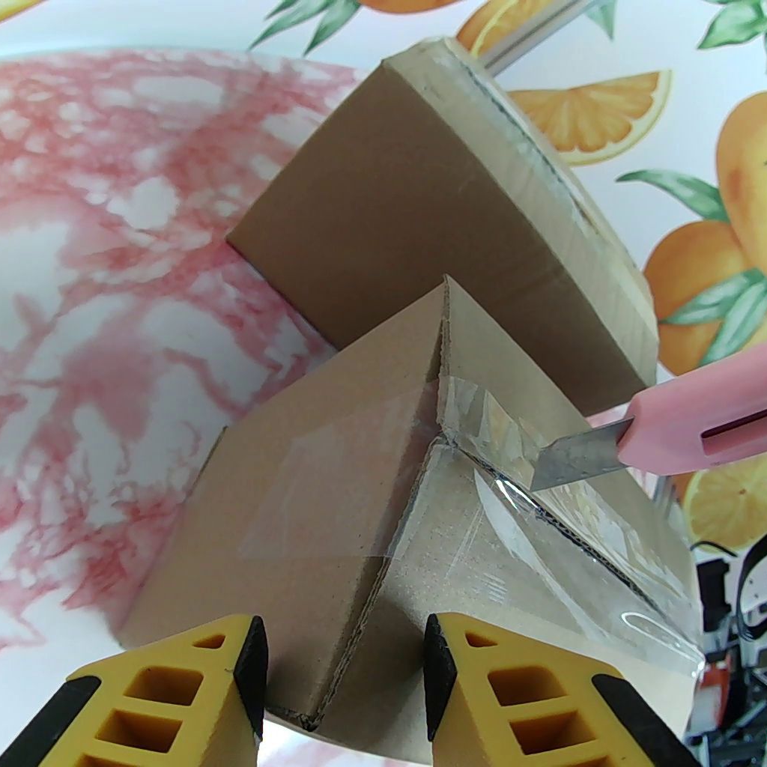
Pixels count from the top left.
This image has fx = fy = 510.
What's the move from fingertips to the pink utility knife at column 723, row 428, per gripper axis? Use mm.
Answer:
68 to the right, 46 up, 9 back
